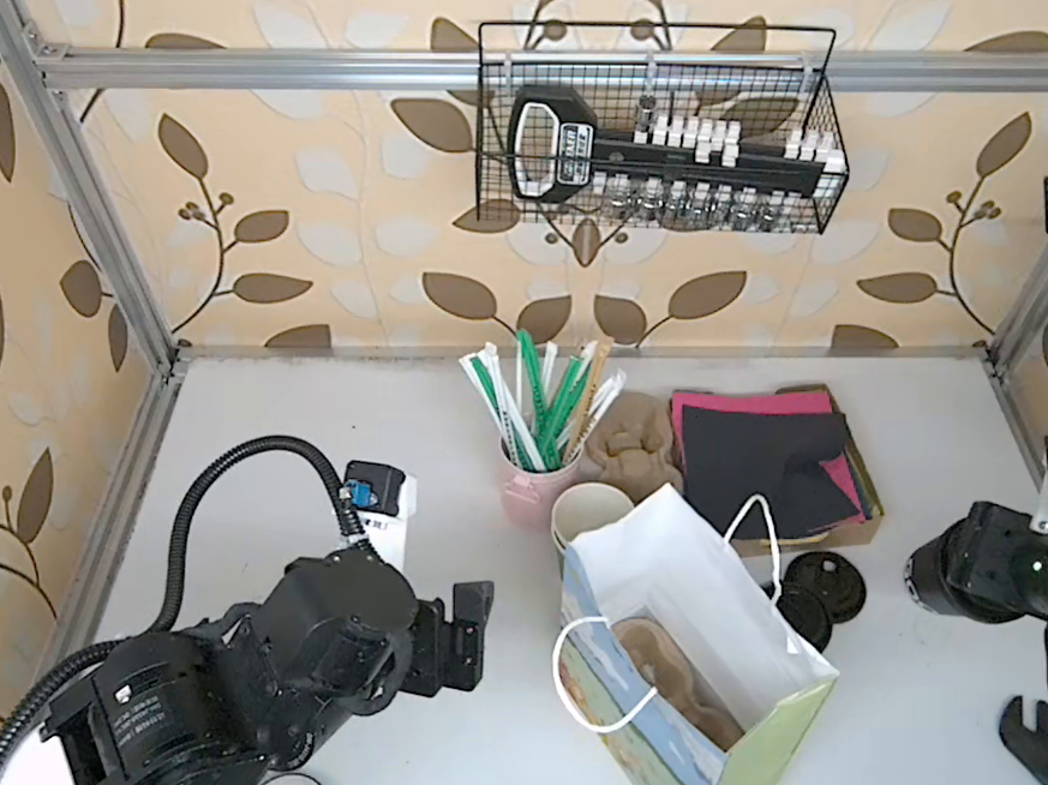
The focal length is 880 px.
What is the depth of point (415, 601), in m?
0.463
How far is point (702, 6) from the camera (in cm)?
89.0
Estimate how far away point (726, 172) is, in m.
0.836
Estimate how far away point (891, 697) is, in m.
0.933
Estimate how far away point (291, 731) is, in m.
0.462
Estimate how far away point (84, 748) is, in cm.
42.1
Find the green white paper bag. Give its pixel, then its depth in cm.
(701, 681), 87.6 cm
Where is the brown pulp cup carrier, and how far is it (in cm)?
(664, 663), 90.5 cm
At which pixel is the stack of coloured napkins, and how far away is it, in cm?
(755, 465), 101.9 cm
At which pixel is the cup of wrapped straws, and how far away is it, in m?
(540, 406), 0.990 m
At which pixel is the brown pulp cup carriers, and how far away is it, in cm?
(634, 453), 104.8 cm
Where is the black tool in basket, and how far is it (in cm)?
(555, 148), 85.7 cm
